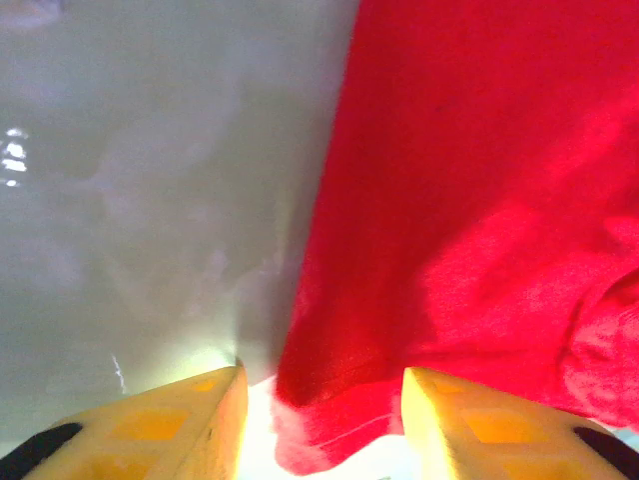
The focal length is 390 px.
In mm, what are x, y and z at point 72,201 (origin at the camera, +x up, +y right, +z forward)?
(6, -39, 62)

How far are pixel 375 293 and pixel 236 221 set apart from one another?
0.120 ft

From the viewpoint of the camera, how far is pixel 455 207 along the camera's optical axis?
0.274 feet

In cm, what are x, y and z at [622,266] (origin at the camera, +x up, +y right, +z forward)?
(-0.7, 8.3, 10.6)

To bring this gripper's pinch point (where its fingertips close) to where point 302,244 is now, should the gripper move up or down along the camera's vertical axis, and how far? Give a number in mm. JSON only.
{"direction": "up", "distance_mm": 29}

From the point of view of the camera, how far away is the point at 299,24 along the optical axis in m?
0.06

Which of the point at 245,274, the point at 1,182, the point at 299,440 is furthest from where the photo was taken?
the point at 299,440

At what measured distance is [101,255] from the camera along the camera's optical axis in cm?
6.7

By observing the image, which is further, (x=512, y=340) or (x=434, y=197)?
(x=512, y=340)

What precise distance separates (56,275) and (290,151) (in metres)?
0.05

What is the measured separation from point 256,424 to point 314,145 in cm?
7.5

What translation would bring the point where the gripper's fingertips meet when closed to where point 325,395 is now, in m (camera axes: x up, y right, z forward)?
(-0.010, 0.001, 0.004)

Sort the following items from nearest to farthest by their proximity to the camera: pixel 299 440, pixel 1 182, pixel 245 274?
pixel 1 182, pixel 245 274, pixel 299 440

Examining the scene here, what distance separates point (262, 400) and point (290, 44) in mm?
81

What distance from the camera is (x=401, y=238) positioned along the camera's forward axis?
84 mm

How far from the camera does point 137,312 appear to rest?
0.07 m

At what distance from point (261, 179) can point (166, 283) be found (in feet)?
0.09

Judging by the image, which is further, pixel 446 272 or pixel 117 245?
pixel 446 272

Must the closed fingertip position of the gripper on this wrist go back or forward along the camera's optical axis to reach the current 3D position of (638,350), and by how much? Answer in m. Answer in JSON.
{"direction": "forward", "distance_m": 0.025}

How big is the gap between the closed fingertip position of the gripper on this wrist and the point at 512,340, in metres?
0.06

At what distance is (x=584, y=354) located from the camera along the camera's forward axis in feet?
0.40

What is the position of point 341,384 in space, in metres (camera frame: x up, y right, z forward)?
(-0.036, 0.006, 0.099)

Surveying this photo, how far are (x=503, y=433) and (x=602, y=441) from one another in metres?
0.01

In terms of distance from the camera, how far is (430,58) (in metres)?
0.07

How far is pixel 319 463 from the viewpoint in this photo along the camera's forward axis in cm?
11.4

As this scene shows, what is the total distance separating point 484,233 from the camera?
8.9cm

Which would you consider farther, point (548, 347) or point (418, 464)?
point (548, 347)
